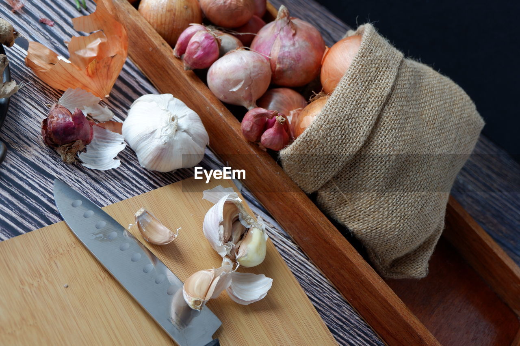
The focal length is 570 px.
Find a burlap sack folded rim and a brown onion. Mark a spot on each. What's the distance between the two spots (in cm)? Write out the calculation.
Burlap sack folded rim: at (354, 120), depth ~ 39.2 cm
Brown onion: at (291, 49), depth ~ 42.8 cm
Offset across the image ~ 7.1 cm
Depth offset = 42.8 - 39.2 = 3.6 cm
Distance = sqrt(offset across the image**2 + depth offset**2) = sqrt(7.1**2 + 3.6**2) = 8.0 cm
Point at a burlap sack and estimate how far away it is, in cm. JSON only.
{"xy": [388, 155], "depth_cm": 39.7}
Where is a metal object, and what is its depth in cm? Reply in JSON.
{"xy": [136, 269], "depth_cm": 37.5}
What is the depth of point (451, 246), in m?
0.489
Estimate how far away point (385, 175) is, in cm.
40.0
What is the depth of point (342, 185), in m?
0.409
